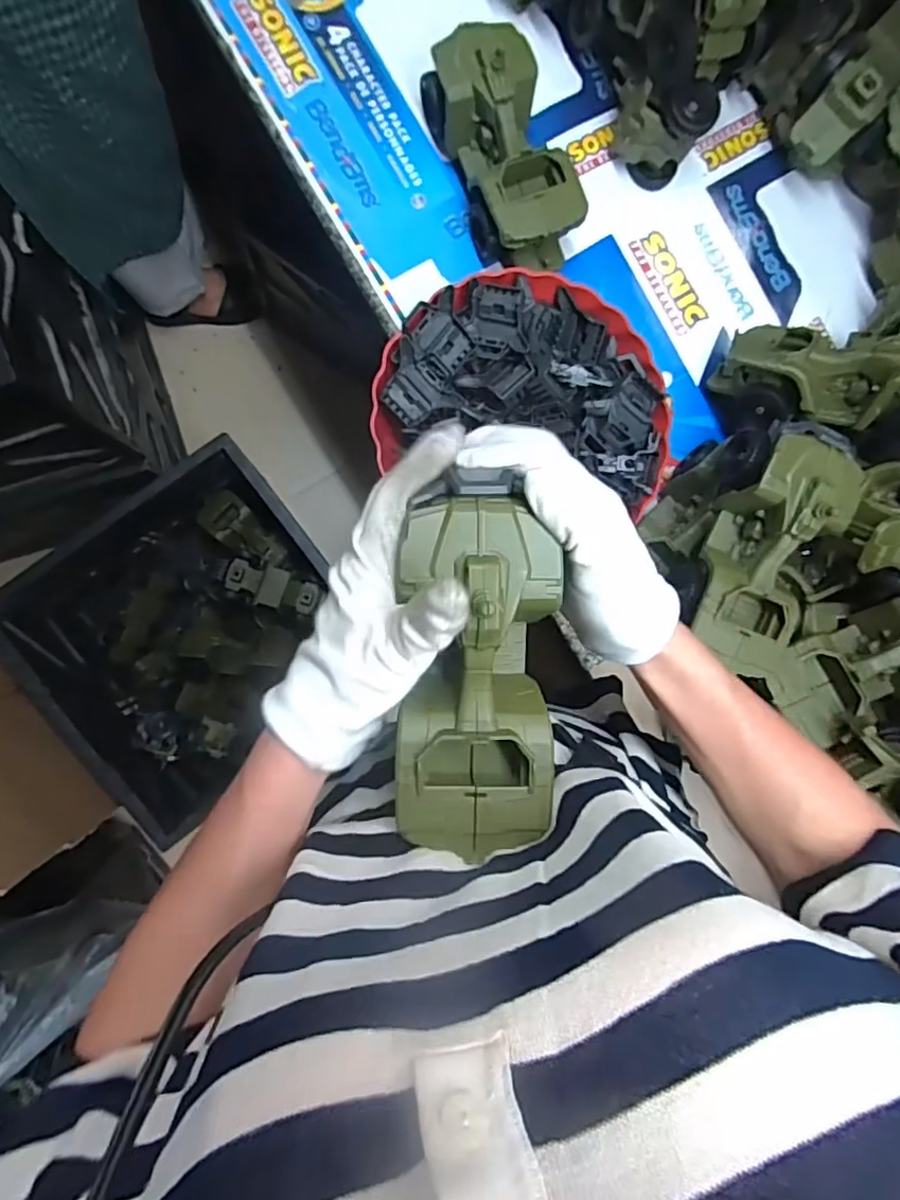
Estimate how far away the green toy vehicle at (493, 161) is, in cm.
51.6
